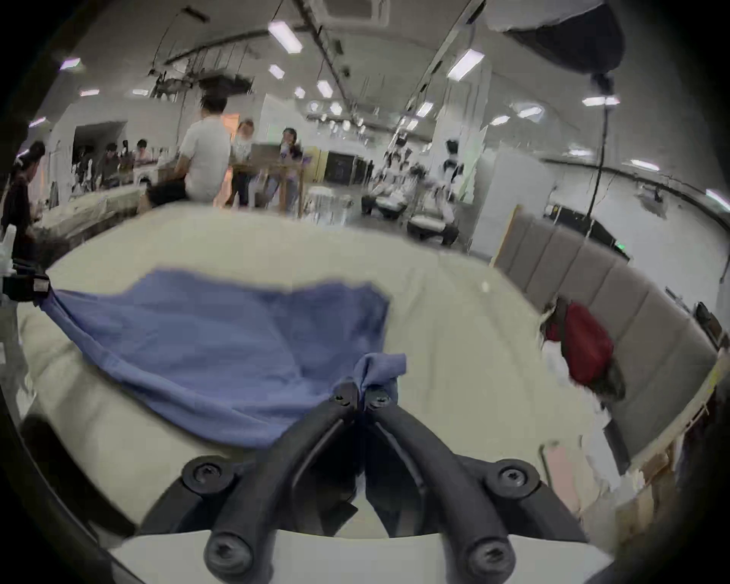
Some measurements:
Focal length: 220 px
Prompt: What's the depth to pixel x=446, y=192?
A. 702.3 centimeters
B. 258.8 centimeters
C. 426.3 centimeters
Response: B.

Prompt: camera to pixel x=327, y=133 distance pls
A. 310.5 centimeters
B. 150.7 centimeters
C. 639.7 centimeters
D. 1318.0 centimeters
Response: C.

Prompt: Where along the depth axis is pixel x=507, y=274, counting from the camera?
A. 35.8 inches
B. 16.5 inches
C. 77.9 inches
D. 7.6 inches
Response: A.

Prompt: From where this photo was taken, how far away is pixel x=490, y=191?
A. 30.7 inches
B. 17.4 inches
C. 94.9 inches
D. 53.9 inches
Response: C.

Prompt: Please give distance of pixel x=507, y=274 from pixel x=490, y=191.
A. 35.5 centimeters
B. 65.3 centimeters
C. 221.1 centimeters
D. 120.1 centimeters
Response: C.

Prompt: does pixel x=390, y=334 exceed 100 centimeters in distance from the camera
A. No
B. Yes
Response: A.

